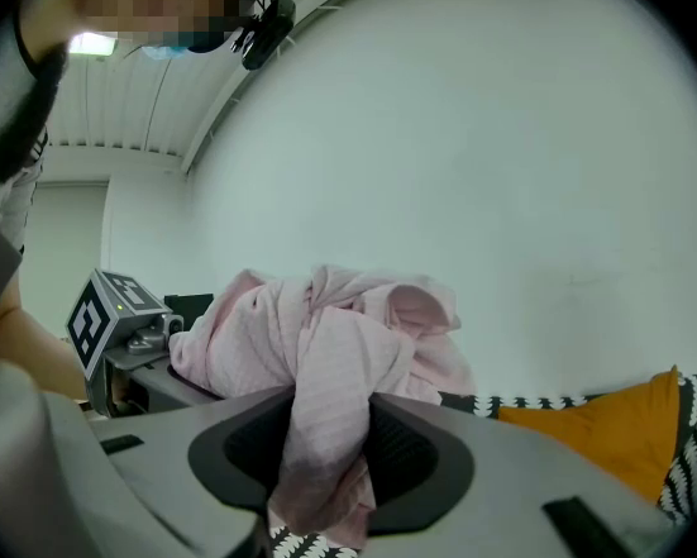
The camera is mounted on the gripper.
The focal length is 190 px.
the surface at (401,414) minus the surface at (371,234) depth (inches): -19
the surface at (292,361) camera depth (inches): 4
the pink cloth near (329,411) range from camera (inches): 3
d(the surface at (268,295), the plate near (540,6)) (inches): plate not found
